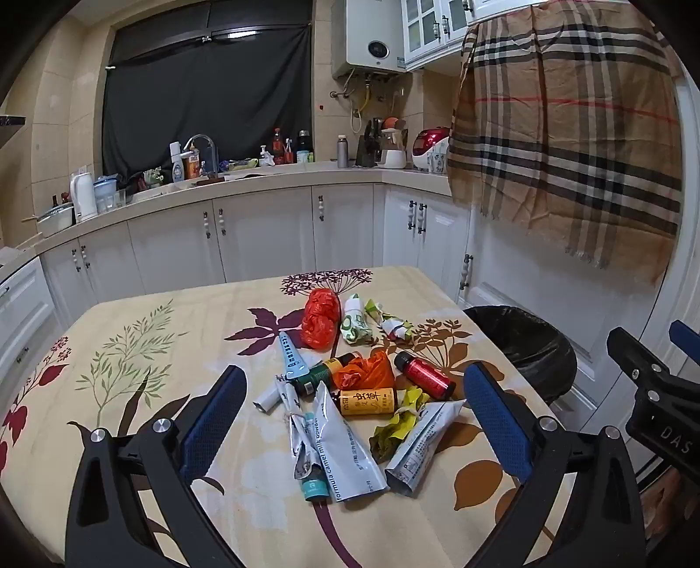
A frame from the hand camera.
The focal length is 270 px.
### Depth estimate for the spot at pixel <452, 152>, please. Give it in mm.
Measured from the camera, the spot at pixel <452, 152> is 608mm away.

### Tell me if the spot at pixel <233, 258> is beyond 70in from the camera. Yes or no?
No

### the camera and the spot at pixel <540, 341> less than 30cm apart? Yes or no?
No

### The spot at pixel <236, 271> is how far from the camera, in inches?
The spot at pixel <236, 271> is at a depth of 45.2in.

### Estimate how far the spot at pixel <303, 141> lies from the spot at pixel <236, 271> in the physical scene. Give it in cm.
The distance of the spot at pixel <236, 271> from the spot at pixel <303, 141> is about 97.0cm.

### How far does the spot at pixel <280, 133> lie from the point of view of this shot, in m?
The depth of the spot at pixel <280, 133> is 1.439m.

